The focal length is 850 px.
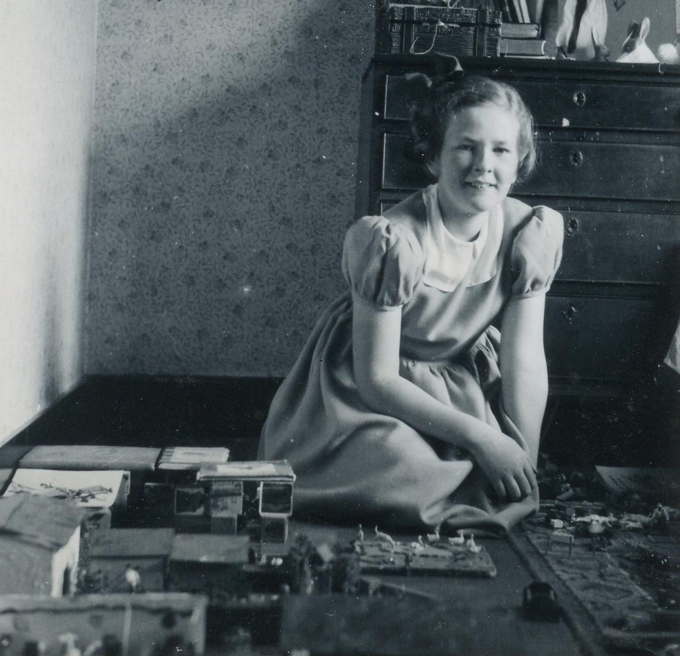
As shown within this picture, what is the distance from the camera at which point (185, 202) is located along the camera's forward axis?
2494mm

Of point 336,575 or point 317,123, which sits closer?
point 336,575

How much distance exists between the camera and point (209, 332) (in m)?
2.54

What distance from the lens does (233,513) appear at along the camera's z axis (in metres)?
1.32

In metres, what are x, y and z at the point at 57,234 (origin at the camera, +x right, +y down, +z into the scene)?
(-0.66, -0.22, 1.98)

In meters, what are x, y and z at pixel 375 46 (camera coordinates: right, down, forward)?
(0.10, -0.77, 2.33)

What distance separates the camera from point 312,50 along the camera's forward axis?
2465 millimetres

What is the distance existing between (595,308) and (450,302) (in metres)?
0.72

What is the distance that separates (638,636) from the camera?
105 centimetres

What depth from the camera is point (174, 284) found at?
2.52 meters

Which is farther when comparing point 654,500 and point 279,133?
point 279,133

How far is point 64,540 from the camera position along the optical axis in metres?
1.04

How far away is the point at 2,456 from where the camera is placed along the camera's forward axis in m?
1.47

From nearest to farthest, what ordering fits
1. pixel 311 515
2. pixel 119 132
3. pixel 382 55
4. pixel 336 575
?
pixel 336 575, pixel 311 515, pixel 382 55, pixel 119 132

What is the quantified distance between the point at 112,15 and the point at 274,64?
473 millimetres

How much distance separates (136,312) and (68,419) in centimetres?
48

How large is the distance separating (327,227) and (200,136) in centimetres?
45

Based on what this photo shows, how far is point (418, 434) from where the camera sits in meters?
1.49

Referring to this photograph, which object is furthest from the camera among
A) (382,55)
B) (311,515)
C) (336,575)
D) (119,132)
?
(119,132)

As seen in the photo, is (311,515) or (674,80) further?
(674,80)

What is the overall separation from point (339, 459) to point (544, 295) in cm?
50

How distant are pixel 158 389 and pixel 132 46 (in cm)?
98

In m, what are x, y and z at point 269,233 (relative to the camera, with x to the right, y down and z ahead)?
(-0.21, -0.28, 2.51)
